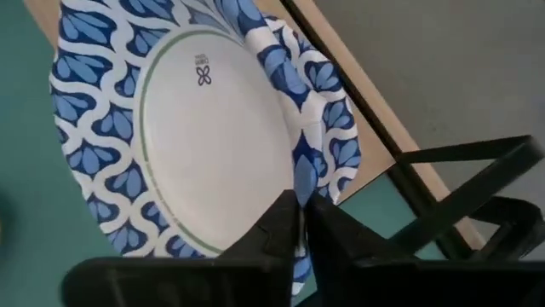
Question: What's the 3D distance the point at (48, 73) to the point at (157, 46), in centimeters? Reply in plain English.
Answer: The distance separating the point at (48, 73) and the point at (157, 46) is roughly 22.6 centimeters.

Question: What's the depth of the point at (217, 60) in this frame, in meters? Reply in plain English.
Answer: The point at (217, 60) appears at a camera distance of 0.174 meters.

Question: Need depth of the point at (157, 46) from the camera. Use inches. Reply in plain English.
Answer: The point at (157, 46) has a depth from the camera of 7.2 inches.

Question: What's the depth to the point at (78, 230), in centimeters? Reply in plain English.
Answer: The point at (78, 230) is at a depth of 29.7 centimeters.

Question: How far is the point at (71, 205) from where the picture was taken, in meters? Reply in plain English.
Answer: The point at (71, 205) lies at roughly 0.299 meters from the camera.

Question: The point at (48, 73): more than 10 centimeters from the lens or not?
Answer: yes

